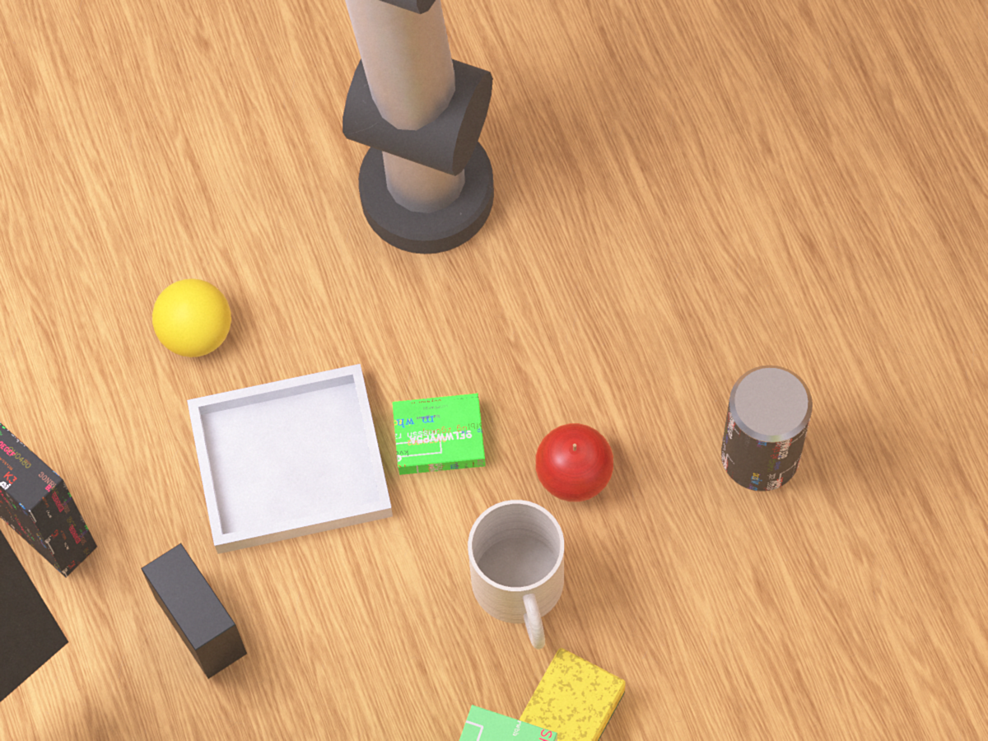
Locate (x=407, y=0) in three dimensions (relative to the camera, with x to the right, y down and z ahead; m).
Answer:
(-0.060, -0.256, 1.780)

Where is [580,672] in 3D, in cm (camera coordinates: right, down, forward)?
(6.9, 24.1, 205.4)

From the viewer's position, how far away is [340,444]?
2.163 meters

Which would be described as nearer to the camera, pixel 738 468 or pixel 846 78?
pixel 738 468

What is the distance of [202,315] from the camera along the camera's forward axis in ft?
7.043

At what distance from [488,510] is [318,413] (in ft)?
0.674

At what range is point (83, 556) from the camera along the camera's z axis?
6.972ft

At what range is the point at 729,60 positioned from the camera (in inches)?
90.54

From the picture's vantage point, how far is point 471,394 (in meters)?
2.159

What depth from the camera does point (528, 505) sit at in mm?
2052

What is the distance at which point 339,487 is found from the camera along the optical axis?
2.148 meters

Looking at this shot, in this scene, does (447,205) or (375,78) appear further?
(447,205)

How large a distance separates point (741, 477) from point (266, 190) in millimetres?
493

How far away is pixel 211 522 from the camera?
2.118m

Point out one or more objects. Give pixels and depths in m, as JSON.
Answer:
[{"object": "box", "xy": [194, 610], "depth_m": 2.026}, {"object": "tray", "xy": [289, 459], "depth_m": 2.159}]

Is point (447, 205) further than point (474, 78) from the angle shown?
Yes

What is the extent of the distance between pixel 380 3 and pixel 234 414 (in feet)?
1.550

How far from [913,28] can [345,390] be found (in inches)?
24.07
